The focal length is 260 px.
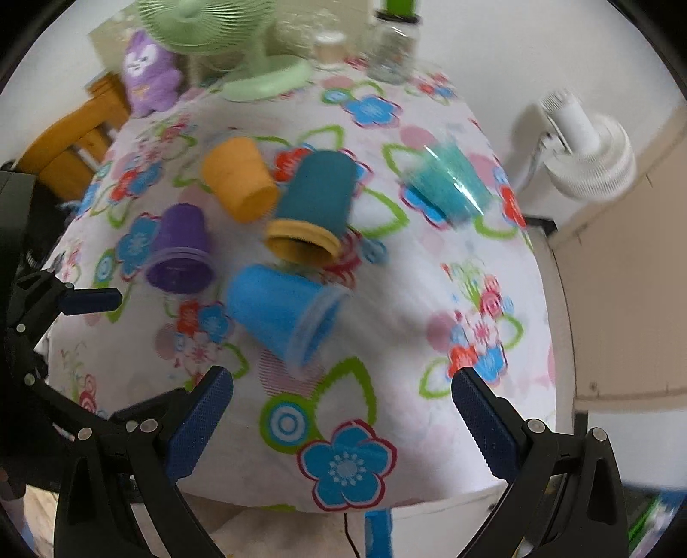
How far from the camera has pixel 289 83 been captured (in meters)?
0.335

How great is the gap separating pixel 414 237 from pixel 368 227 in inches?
1.93

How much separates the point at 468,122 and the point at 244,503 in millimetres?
580

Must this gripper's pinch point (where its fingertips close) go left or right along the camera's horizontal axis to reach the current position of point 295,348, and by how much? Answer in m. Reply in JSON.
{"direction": "left", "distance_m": 0.032}

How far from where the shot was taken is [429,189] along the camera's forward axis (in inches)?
9.33

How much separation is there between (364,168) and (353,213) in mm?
68

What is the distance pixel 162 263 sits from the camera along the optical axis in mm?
187

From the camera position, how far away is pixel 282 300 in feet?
0.593

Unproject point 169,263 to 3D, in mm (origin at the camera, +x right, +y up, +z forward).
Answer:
(-151, 27, 197)

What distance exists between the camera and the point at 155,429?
6.1 centimetres

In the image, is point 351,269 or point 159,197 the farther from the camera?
point 159,197

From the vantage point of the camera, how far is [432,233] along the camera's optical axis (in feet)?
0.853

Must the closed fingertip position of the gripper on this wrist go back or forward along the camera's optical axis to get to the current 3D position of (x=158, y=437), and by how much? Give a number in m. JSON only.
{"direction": "back", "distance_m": 0.071}

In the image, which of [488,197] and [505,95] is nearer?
[488,197]

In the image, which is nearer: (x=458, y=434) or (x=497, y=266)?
(x=458, y=434)

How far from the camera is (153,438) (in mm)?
57

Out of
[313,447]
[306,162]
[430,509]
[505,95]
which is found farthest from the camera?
[430,509]

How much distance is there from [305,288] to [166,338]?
0.560ft

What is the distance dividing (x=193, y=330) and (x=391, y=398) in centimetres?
19.9

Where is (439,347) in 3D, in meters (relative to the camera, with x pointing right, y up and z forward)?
(0.090, -0.049, 0.228)

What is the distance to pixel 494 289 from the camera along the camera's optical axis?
0.243 m

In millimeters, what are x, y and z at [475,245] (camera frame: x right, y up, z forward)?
(145, 52, 257)

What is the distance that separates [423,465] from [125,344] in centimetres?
34.1

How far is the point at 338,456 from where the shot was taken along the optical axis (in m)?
0.201

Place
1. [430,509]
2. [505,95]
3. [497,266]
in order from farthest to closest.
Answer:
[430,509] → [505,95] → [497,266]

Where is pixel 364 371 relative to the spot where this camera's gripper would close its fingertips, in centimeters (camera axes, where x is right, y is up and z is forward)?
(1.9, -3.1, 9.4)

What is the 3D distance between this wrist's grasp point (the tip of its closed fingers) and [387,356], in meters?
0.107
